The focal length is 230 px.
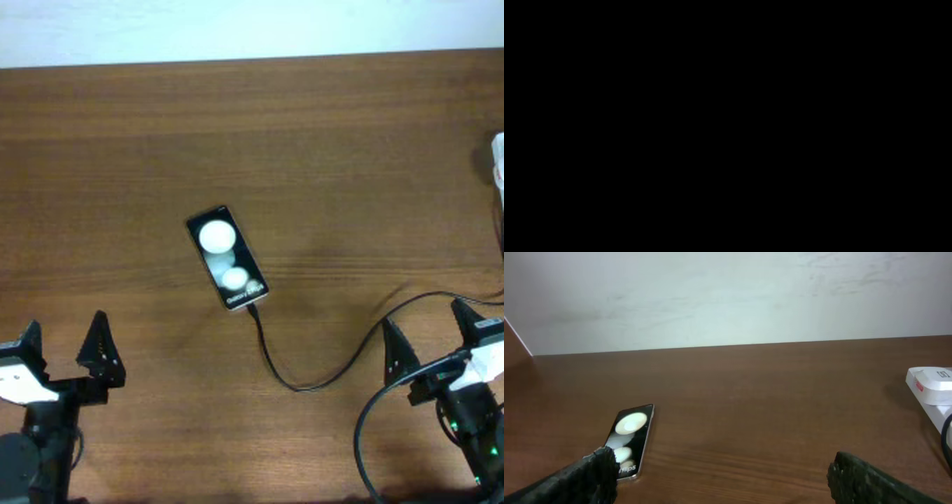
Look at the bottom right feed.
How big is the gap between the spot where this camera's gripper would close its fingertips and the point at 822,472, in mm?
219

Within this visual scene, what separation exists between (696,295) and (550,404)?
442mm

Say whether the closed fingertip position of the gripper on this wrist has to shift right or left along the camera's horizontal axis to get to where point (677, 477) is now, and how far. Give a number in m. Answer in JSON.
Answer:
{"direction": "left", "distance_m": 0.063}

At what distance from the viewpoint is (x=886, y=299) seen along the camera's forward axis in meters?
0.497

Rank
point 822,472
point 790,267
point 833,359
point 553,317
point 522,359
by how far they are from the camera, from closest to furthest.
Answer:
1. point 822,472
2. point 833,359
3. point 790,267
4. point 553,317
5. point 522,359

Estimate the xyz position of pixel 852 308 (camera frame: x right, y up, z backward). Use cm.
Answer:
(29.3, 16.1, -52.4)

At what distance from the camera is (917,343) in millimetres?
484

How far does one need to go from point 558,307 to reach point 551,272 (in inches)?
4.29

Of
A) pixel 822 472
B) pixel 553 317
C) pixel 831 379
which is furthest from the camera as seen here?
pixel 553 317

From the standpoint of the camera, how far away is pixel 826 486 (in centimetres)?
25.1

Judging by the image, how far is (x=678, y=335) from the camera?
0.682 metres

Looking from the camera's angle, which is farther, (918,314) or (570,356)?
(570,356)

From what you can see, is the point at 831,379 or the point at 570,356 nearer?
the point at 831,379

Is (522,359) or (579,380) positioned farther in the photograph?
(522,359)

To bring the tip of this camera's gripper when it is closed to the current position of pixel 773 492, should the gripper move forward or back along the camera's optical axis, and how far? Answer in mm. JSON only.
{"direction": "forward", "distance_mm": 160}

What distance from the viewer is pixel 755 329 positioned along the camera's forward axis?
61.0cm

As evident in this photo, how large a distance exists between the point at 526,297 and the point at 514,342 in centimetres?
20.6

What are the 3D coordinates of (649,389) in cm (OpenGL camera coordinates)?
(-17.2, -2.7, -51.0)

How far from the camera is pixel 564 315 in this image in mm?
757

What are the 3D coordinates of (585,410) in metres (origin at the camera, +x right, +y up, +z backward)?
(-0.298, -0.070, -0.478)

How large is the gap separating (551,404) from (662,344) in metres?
0.327

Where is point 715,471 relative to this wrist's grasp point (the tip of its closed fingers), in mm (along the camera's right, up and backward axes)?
(-13, -86, -198)

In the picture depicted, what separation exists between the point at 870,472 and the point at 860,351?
0.498 metres

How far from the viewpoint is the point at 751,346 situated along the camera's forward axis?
0.622 metres

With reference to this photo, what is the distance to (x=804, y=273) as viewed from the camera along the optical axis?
1.688 ft

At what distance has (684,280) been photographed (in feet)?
1.950

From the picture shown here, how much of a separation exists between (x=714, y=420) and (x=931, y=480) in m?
0.275
